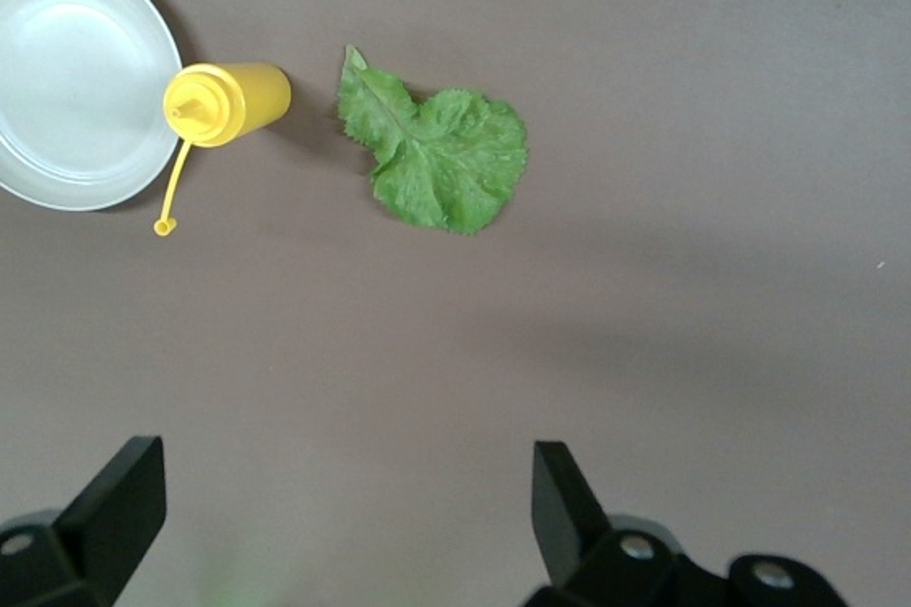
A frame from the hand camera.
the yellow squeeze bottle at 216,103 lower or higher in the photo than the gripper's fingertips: higher
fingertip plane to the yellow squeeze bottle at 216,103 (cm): 20
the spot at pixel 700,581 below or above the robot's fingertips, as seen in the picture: below
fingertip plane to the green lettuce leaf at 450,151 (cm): 33
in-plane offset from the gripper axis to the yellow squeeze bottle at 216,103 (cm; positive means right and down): [-9, -11]
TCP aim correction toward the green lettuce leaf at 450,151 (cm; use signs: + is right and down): [6, -8]
